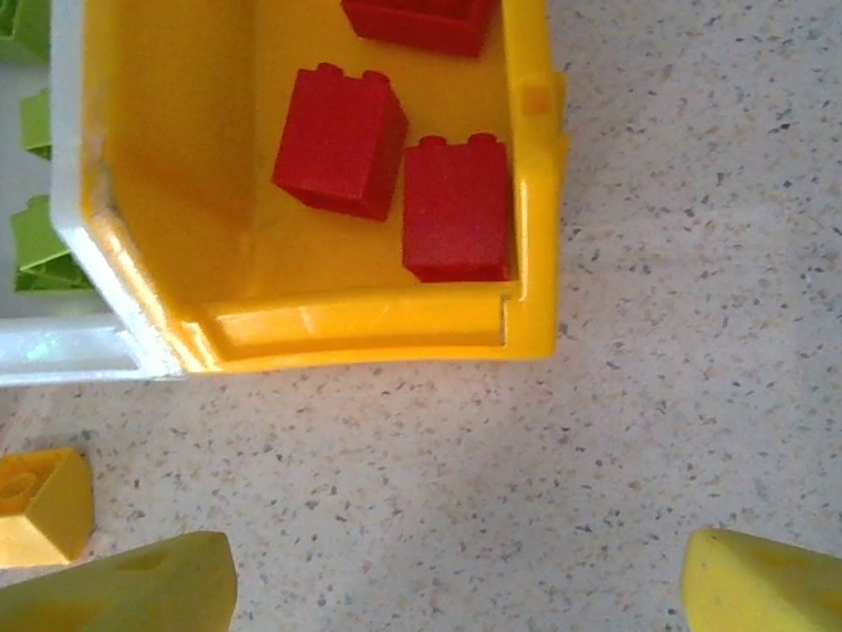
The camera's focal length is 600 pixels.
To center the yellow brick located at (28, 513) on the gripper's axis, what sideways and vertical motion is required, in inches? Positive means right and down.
[-5.8, 2.8]

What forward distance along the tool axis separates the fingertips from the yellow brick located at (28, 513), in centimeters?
8.8

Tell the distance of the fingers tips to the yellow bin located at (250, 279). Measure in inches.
6.2

